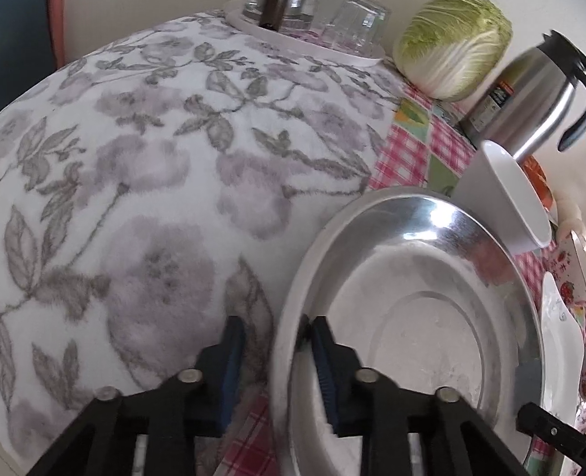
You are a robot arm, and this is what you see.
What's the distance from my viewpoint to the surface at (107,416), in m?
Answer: 0.050 m
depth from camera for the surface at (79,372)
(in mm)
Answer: 87 mm
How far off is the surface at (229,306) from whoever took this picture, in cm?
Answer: 12.8 cm
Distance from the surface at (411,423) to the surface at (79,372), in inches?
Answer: 5.4 in
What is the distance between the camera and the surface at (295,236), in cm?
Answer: 15.9 cm
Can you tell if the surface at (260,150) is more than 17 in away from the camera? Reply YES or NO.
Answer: NO
